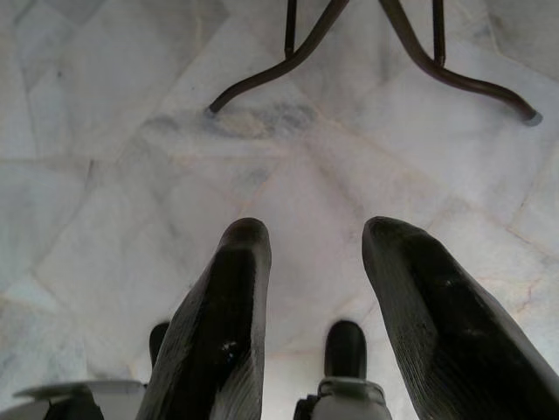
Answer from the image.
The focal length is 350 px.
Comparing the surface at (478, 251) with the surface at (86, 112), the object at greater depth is the surface at (86, 112).
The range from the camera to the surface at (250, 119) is 0.77 metres.
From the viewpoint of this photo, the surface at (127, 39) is 0.89 metres away.
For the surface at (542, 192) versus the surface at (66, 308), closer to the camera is the surface at (542, 192).
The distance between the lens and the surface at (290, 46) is 0.63 metres.
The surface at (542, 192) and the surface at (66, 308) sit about 0.98 metres from each other.
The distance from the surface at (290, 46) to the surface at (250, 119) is 0.19 metres.
